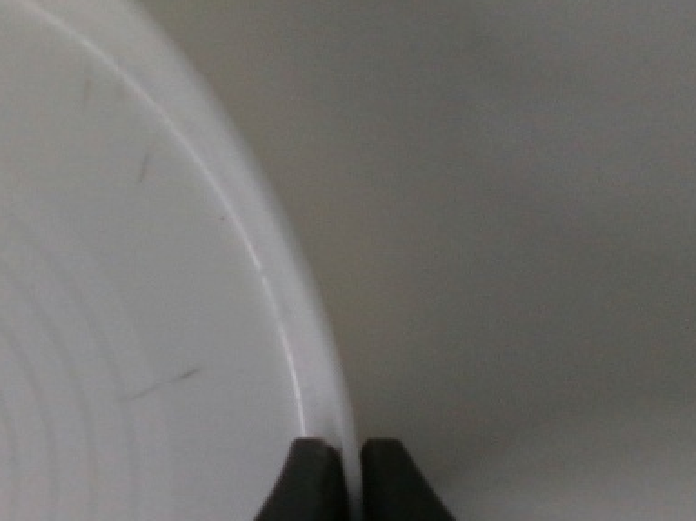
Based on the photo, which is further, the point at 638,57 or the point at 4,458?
the point at 4,458

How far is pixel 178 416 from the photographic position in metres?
0.127

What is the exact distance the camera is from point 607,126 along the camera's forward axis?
112 millimetres

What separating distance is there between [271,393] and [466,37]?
0.193 ft

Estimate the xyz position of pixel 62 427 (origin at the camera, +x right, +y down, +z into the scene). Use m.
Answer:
(-0.046, 0.027, 0.130)

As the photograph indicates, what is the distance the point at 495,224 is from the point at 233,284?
0.130ft

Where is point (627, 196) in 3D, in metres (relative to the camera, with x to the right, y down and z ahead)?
(0.037, -0.008, 0.112)

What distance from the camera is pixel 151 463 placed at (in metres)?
0.128

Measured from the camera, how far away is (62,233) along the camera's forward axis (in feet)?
0.414

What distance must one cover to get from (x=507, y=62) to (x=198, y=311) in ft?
0.188

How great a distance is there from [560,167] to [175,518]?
0.259 ft

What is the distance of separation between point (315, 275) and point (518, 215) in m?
0.031

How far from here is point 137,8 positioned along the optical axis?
13.1cm

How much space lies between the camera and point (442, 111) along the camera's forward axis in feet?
0.381

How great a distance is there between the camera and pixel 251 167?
0.125m

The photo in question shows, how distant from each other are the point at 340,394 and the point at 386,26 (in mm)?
54

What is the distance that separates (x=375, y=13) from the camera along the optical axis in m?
0.117

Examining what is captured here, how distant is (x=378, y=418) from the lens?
4.86 inches

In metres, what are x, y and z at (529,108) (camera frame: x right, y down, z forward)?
(0.024, -0.021, 0.114)
